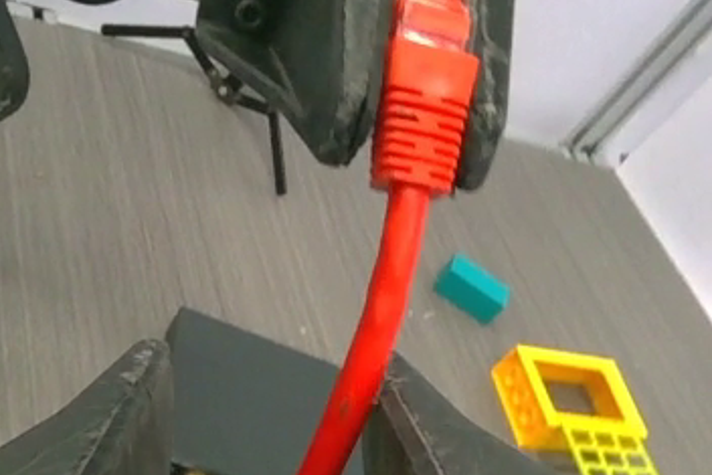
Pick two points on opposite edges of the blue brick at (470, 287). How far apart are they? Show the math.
Real size ≈ 5.4 cm
Edges: (443, 268), (503, 310)
Apparent size = √((503 - 443)² + (310 - 268)²) = 73 px
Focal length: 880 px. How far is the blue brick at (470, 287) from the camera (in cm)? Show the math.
Distance from the camera = focal length × real size / apparent size = 880 × 5.4 / 73 = 65.1 cm
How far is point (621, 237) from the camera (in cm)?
86.3
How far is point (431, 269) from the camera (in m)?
0.678
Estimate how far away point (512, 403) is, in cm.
60.4
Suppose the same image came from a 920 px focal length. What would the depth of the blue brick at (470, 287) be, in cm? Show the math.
Distance from the camera = focal length × real size / apparent size = 920 × 5.4 / 73 = 68.1 cm
